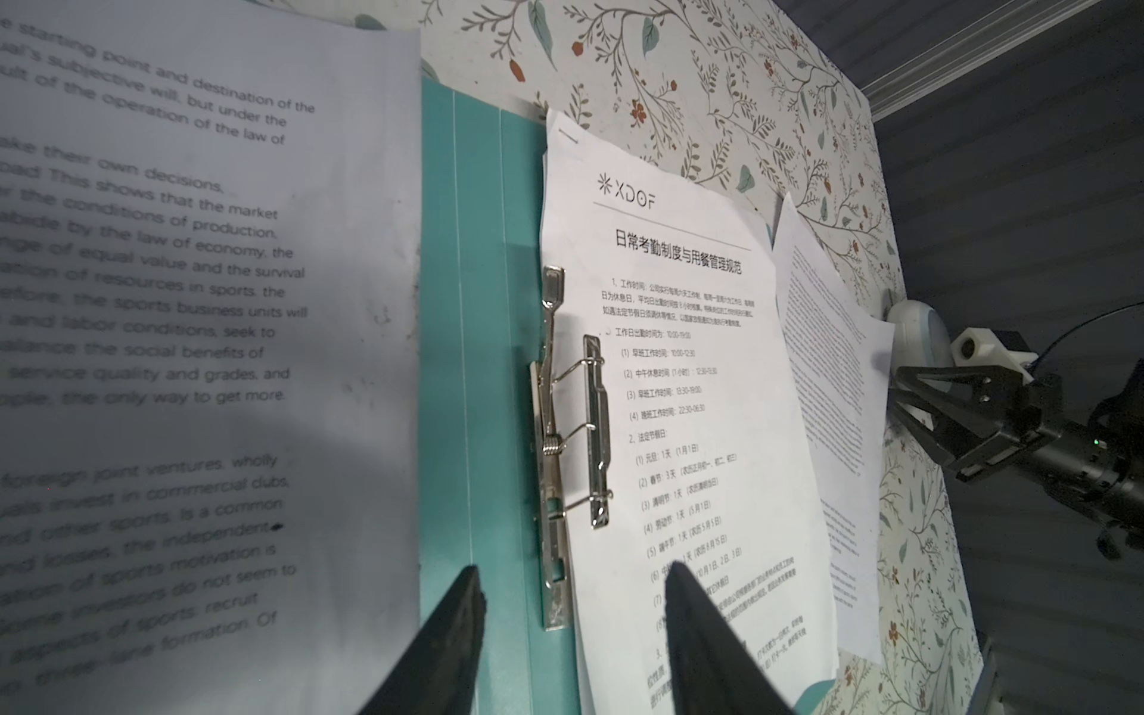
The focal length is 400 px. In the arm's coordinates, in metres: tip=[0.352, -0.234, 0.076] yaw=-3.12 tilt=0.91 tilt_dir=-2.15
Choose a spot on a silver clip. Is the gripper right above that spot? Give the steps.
Silver clip: at (550, 443)
Where the gripper would land: (467, 549)
Gap right in the picture ≈ 0.029 m
Gap up in the picture ≈ 0.034 m
Picture right, in the arm's axes = (cos(yaw), sin(yaw)) = (cos(-3.12), sin(-3.12)) = (-1.000, -0.022)
Picture up, in the arm's axes = (-sin(yaw), cos(yaw)) = (0.022, -1.000)
Move = gap right * picture right + gap up * picture up = 0.029 * (-1.000, -0.022) + 0.034 * (0.022, -1.000) = (-0.028, -0.035) m
New position = tip + move = (0.352, -0.234) + (-0.028, -0.035) = (0.324, -0.269) m
Length of the move = sqrt((-0.028)^2 + (-0.035)^2) = 0.045 m
Lined up (within 0.02 m)? 0.045 >= 0.02, so no
